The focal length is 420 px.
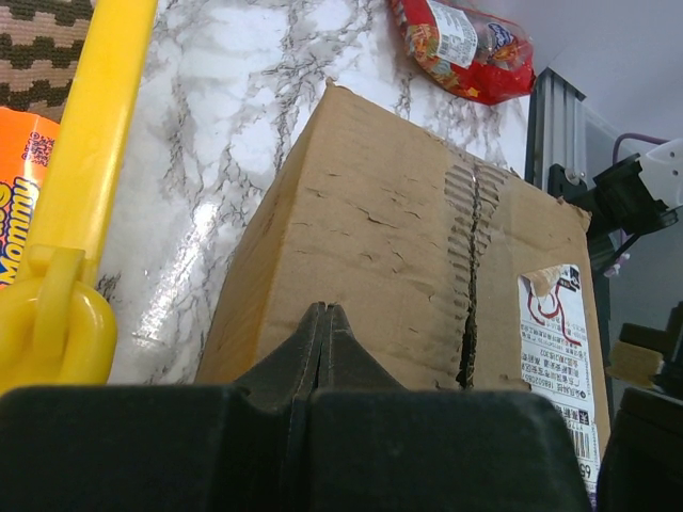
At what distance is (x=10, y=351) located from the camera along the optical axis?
70 millimetres

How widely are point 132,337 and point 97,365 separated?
0.247 metres

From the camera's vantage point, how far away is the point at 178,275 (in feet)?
1.065

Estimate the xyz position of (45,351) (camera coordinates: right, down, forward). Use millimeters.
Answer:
(-52, 16, 71)

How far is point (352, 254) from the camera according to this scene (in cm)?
17.3

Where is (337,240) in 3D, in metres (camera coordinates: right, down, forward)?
(-0.003, -0.008, 0.172)

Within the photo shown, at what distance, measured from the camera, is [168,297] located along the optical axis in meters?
0.315

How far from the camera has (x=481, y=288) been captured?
0.200 m

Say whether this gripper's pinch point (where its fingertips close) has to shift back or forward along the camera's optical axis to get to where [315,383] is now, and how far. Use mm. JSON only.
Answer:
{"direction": "back", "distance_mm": 68}

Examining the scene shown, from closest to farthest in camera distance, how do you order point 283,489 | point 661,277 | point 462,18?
1. point 283,489
2. point 462,18
3. point 661,277

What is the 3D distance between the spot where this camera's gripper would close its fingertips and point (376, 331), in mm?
26

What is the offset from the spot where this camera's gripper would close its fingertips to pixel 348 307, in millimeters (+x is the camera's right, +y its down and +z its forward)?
(8, -1, 14)

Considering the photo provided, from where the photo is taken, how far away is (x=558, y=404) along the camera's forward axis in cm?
19.7

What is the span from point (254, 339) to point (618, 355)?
0.357 ft

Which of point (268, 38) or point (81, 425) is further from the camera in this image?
point (268, 38)

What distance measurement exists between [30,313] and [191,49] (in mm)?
409

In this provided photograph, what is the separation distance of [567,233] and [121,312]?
30.2 centimetres

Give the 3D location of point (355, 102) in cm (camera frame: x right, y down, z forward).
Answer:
(0.6, -7.7, 20.4)

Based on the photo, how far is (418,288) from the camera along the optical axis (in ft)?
0.596

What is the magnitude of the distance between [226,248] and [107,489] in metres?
0.333

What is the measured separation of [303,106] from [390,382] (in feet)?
1.355

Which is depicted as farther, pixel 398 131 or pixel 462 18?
pixel 462 18

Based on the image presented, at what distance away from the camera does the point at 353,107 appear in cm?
20.2

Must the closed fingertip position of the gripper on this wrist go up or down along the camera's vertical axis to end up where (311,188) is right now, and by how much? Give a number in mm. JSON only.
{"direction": "up", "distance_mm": 49}

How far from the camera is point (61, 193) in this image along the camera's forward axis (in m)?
0.088

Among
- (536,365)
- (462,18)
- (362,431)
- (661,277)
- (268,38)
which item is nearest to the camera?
(362,431)

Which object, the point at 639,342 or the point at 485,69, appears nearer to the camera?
the point at 639,342
